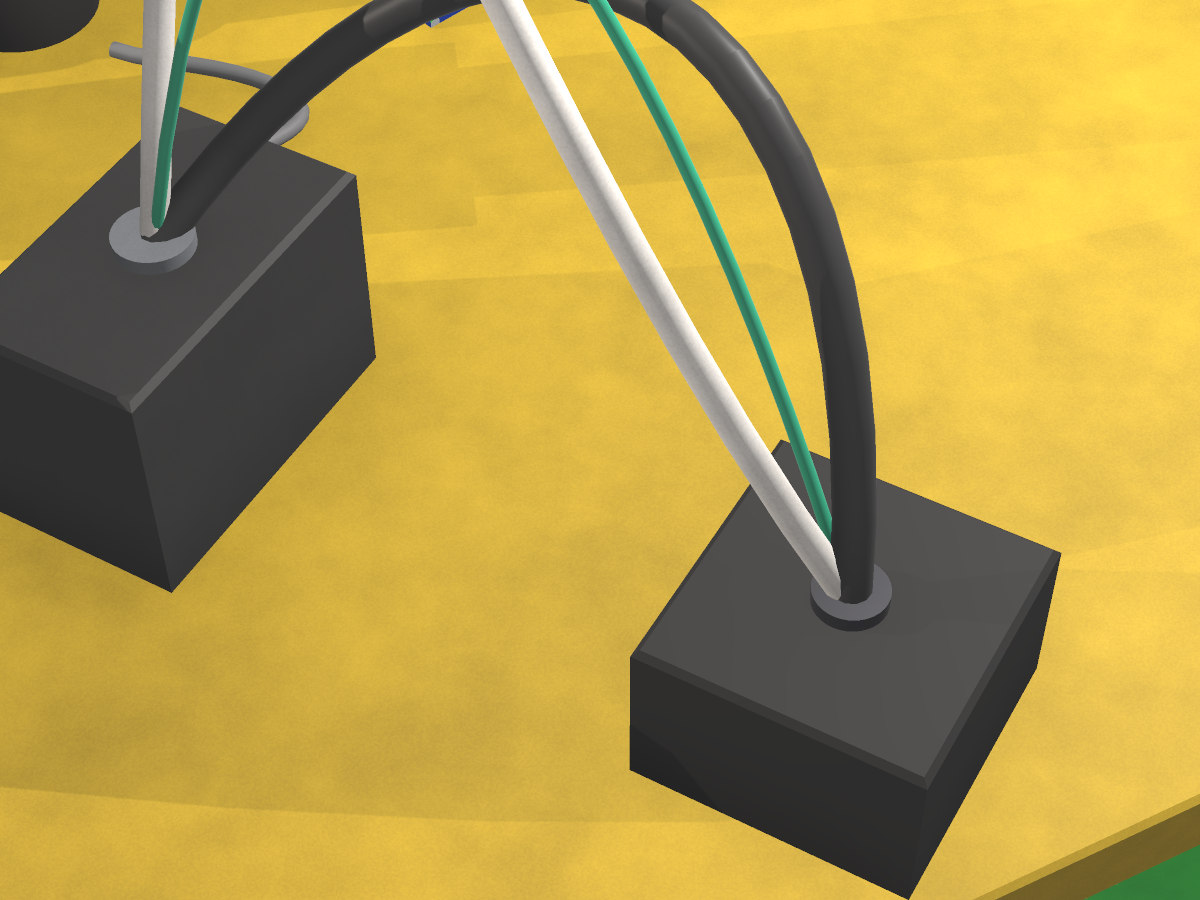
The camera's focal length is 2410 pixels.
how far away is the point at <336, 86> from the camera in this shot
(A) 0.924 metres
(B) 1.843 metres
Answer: A
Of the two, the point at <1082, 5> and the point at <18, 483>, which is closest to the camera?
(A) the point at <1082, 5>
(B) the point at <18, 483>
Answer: B
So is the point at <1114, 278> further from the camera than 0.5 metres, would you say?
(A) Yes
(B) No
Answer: A
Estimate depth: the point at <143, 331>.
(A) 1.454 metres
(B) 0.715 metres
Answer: B
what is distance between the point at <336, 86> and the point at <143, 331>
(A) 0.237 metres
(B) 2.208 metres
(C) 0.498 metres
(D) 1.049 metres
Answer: A
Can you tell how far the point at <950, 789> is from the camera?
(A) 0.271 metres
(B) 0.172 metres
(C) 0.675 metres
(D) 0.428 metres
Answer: C
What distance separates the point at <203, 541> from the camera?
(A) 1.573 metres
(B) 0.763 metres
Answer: B
